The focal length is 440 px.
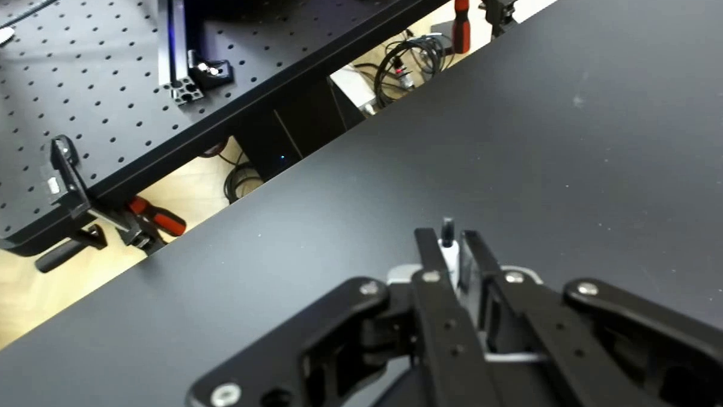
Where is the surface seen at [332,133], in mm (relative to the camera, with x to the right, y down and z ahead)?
(-39, -96, 606)

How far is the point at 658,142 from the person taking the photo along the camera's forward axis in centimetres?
40.7

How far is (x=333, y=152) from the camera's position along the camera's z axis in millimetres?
472

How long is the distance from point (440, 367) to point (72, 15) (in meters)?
0.649

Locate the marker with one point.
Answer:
(449, 253)

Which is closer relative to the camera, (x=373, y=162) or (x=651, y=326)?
(x=651, y=326)

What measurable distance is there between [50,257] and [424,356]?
495 millimetres

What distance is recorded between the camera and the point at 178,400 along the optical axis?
38.8 centimetres

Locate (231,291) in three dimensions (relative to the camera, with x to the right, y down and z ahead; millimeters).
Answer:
(-124, 84, 424)

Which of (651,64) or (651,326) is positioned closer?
(651,326)

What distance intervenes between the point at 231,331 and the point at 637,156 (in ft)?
1.340

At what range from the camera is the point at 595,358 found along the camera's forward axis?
0.086 metres

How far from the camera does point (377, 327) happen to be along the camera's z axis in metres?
0.118

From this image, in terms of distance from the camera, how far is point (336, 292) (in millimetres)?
120

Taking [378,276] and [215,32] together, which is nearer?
[378,276]

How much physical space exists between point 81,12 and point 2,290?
3.819ft

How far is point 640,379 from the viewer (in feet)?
0.358

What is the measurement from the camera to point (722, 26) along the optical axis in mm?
449
